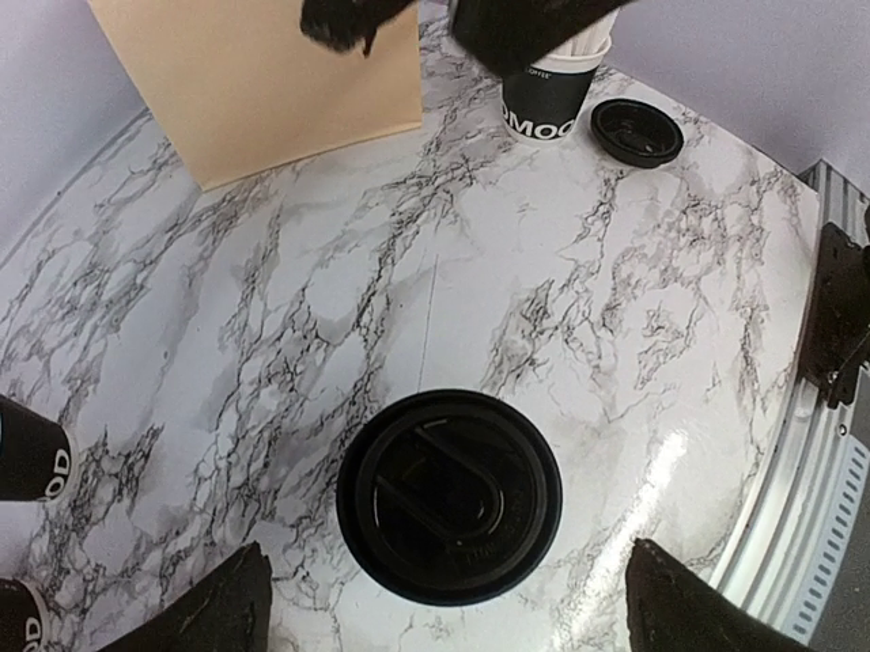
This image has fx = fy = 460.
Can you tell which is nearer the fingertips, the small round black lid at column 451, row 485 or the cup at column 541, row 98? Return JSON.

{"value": "small round black lid"}

